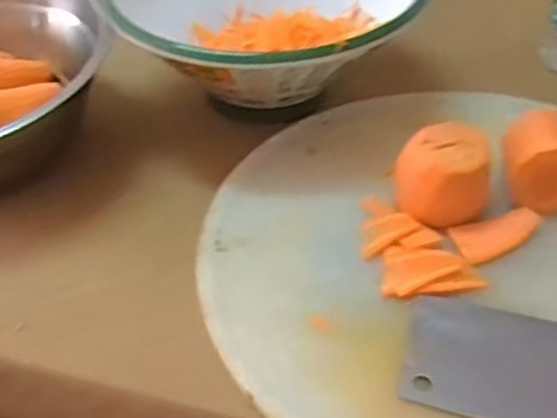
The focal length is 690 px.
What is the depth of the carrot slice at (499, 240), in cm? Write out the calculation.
Opposite edges: (455, 246), (541, 220)
Actual span: about 5.8 cm
Span in pixels = sqrt((541 - 455)^2 + (246 - 220)^2) = 90 px
Distance from the camera = focal length * actual span / span in pixels = 690 * 5.8 / 90 = 44.5 cm
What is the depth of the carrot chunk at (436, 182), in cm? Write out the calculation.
Opposite edges: (442, 122), (442, 229)
Actual span: about 6.9 cm
Span in pixels = 229 - 122 = 107 px
Distance from the camera = focal length * actual span / span in pixels = 690 * 6.9 / 107 = 44.5 cm
